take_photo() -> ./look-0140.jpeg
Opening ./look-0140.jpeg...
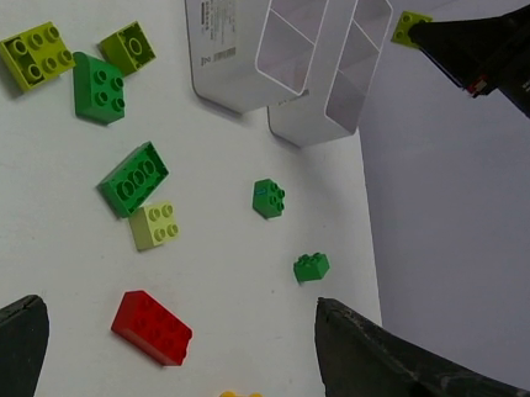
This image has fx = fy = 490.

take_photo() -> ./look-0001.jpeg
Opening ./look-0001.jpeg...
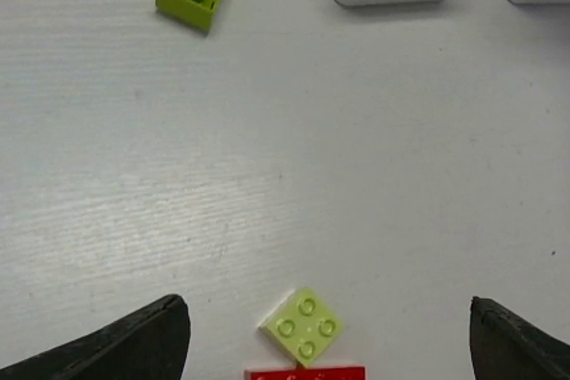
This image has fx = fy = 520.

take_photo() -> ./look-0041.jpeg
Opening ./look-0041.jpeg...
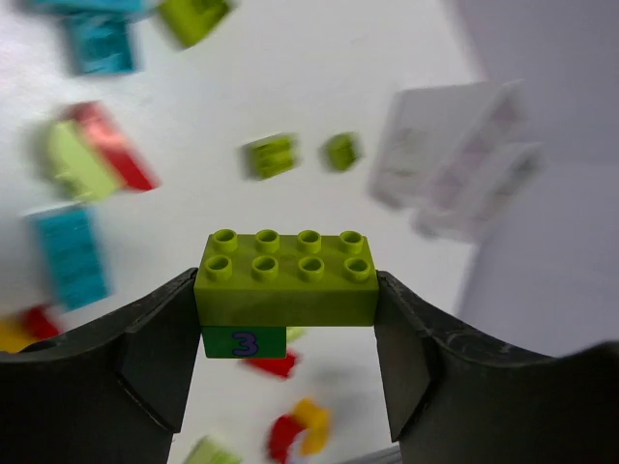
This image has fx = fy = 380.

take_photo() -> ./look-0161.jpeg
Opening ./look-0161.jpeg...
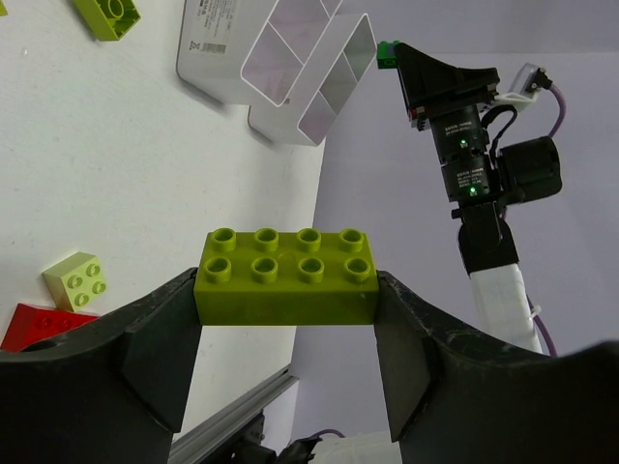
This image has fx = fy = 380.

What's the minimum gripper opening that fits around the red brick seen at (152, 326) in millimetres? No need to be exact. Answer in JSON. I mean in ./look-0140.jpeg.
{"estimate_mm": 35}
